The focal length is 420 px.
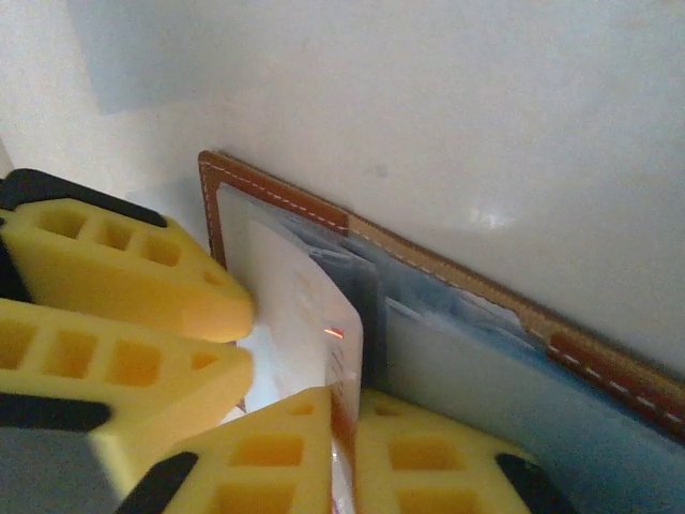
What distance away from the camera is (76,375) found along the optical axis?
87 mm

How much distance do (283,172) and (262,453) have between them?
0.059 metres

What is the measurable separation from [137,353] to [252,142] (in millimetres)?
55

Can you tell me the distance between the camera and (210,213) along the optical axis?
0.407 feet

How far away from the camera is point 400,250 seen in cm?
7.7

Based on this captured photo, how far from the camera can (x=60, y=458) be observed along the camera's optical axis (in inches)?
2.99

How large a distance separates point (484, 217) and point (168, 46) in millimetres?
101

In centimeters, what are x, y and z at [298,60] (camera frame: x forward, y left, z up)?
(8.0, 0.8, 3.7)

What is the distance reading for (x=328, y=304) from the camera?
8.3 cm

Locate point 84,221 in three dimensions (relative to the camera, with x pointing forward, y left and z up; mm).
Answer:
(109, 67, 9)

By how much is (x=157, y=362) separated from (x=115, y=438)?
0.74 inches

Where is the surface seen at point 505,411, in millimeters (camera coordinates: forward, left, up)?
(69, -27, -26)

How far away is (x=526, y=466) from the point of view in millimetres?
61

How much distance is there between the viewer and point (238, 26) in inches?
3.51

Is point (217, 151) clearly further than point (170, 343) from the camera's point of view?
Yes

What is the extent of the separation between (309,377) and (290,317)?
0.015 m

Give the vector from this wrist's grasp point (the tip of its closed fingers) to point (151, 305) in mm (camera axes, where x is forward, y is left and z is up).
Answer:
(17, 51, 21)

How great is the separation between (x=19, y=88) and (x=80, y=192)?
0.266 metres

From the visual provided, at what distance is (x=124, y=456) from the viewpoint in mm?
80

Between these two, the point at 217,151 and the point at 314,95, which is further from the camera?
the point at 217,151

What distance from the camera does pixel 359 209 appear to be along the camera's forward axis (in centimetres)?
8.3

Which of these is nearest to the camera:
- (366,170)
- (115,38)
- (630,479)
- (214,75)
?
(630,479)

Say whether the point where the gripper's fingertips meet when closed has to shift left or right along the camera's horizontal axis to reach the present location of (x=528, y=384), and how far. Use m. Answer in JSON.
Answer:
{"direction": "right", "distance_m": 0.027}

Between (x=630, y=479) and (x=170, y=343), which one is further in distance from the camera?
(x=170, y=343)

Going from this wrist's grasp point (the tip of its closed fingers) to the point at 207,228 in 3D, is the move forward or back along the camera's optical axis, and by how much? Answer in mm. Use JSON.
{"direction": "forward", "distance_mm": 48}

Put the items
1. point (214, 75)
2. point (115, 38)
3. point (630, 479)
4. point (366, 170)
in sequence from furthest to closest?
point (115, 38), point (214, 75), point (366, 170), point (630, 479)

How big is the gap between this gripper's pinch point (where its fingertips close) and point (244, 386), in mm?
30
